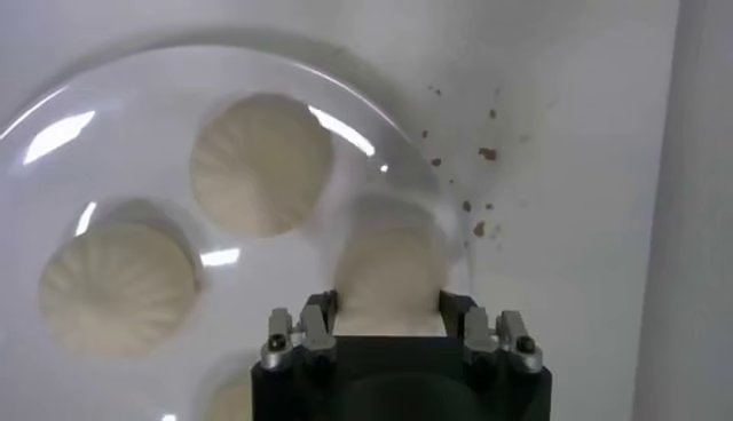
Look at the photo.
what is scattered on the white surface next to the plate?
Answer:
small reddish-brown specks
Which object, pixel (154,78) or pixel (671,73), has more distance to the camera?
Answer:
Pixel (671,73)
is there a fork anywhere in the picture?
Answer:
no, there's no fork in view.
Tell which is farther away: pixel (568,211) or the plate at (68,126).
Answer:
Pixel (568,211)
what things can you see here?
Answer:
a plate, pale pleated buns, brown specks, a white surface and a black gripper
